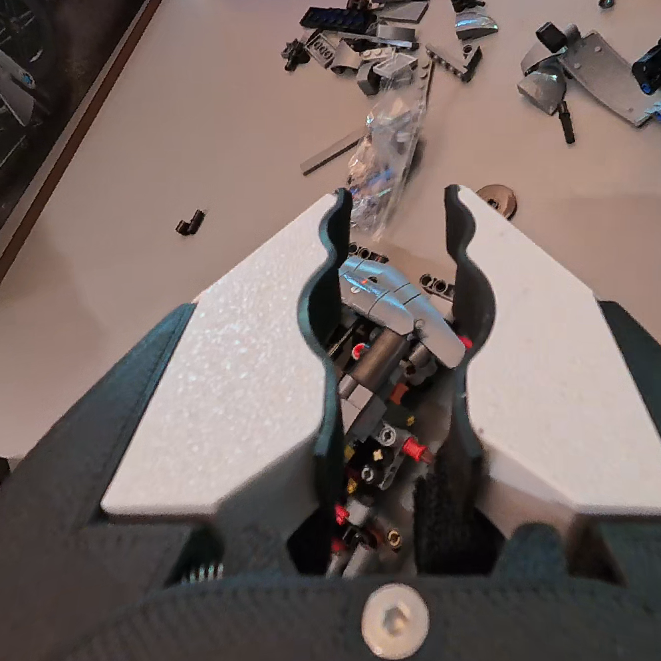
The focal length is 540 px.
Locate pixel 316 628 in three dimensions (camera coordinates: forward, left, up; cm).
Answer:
(5.4, 0.1, -2.6)

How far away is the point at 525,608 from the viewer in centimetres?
5.3

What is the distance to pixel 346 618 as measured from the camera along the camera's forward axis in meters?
0.05

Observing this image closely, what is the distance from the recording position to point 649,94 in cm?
21.1

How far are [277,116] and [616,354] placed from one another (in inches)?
12.84

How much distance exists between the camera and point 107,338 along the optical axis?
14.35 inches

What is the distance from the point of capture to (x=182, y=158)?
1.283ft

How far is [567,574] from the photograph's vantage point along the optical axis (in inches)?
2.52

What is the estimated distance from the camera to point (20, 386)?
15.40 inches

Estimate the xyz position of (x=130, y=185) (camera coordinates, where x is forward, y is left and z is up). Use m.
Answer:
(0.410, 0.146, 0.113)

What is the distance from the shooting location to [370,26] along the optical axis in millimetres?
333

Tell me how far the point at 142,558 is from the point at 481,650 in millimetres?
36

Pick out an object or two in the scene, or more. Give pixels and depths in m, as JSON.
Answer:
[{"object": "car", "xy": [394, 308], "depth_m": 0.219}]

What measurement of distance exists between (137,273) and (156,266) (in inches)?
0.65
